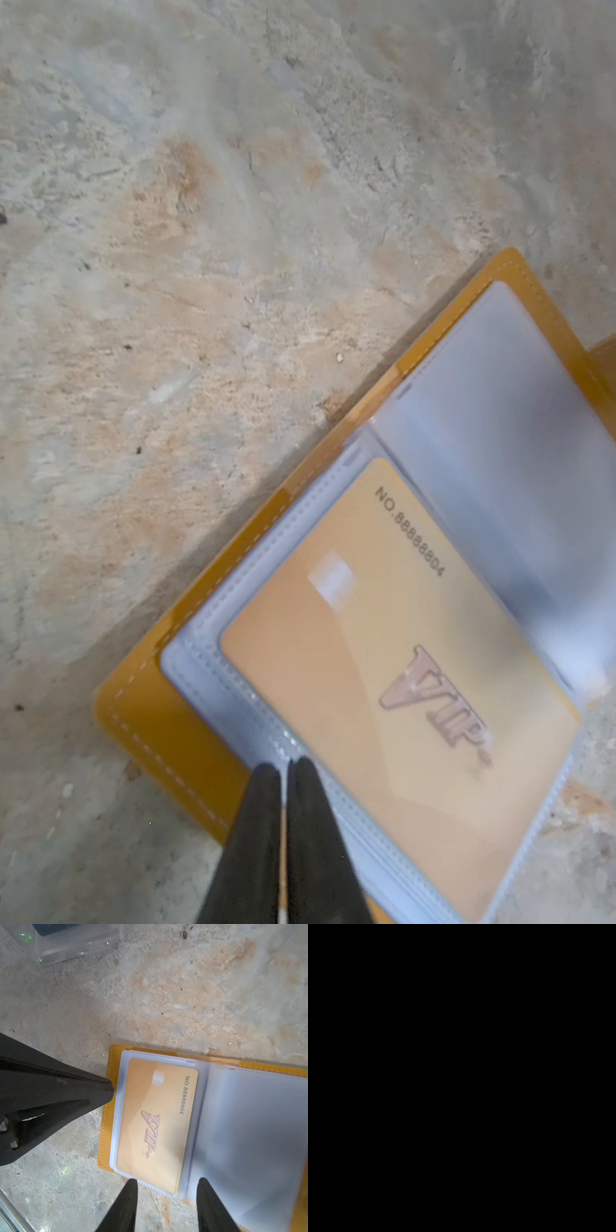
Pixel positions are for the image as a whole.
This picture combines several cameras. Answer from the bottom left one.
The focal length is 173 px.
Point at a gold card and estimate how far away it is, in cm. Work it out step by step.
Position in the image: (152, 1115)
Opposite edges: (144, 1181), (164, 1063)
Size in pixels = √((164 − 144)² + (1181 − 1063)²) = 120 px
Real size ≈ 8.6 cm
Depth = focal length × real size ÷ size in pixels = 173 × 8.6 ÷ 120 = 12.4 cm
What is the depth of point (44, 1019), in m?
0.184
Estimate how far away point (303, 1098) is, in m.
0.100
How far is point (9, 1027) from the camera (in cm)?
20.6
